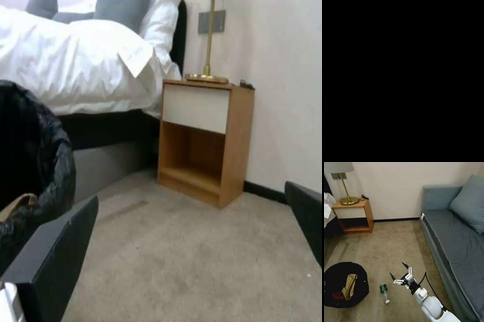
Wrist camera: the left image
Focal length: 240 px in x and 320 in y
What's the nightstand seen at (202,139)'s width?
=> I'd say 0.50 metres.
